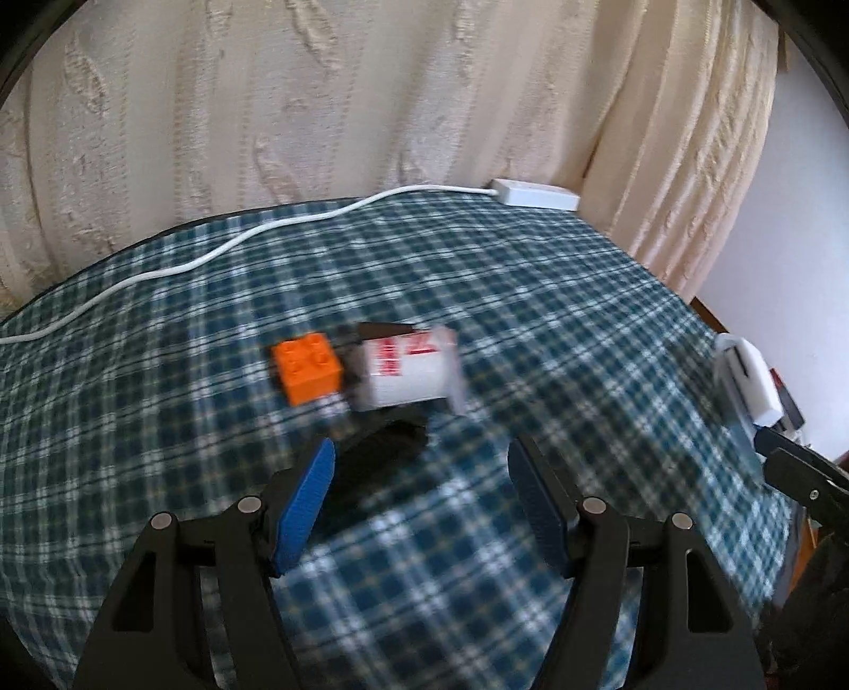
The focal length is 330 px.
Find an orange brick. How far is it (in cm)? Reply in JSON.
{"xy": [308, 372], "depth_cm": 16.6}
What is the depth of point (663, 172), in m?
0.415
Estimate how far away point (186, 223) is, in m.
0.268
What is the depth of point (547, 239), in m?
0.375
